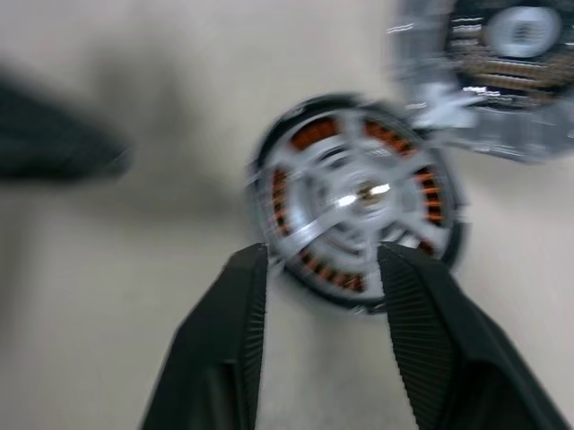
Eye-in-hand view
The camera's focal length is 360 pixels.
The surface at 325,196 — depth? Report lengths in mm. 147 millimeters
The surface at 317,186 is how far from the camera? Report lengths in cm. 14.8 centimeters
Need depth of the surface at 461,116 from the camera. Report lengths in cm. 14.3 centimeters
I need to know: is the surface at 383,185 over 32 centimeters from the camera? no
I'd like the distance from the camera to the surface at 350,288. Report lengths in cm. 13.8 centimeters
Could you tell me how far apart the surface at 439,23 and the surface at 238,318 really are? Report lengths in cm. 13.8 centimeters
